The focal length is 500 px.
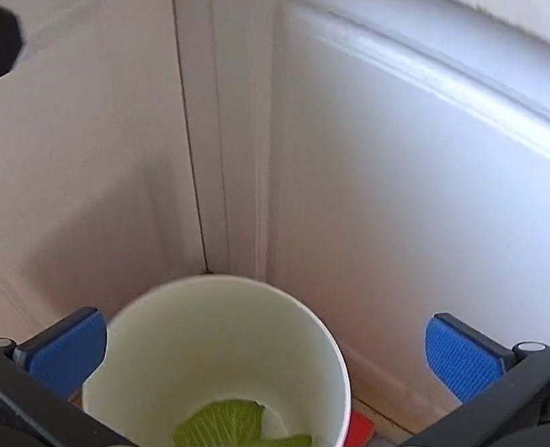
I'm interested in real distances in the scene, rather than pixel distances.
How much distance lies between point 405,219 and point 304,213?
15.0cm

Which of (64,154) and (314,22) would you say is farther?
(64,154)

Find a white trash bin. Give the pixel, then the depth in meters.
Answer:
(218, 356), 0.609 meters

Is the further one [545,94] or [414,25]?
[414,25]

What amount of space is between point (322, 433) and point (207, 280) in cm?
20.9

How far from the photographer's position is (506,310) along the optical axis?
464mm

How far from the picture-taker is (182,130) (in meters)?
0.64

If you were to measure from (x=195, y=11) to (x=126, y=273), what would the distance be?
0.40 m

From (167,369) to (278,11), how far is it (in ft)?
1.39

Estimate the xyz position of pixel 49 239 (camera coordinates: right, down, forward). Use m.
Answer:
(-0.262, 0.020, 0.538)

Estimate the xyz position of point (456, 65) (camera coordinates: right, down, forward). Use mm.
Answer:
(133, -114, 334)

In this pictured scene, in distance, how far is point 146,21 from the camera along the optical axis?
0.48 meters

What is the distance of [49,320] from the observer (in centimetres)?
61.5

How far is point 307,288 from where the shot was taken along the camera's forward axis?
71.5 cm

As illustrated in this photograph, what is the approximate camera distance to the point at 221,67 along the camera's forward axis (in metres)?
0.52

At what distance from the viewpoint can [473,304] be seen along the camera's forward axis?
49.6 centimetres

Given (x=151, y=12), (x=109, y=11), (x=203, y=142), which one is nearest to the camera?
(x=109, y=11)

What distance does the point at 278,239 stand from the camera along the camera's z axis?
681 mm
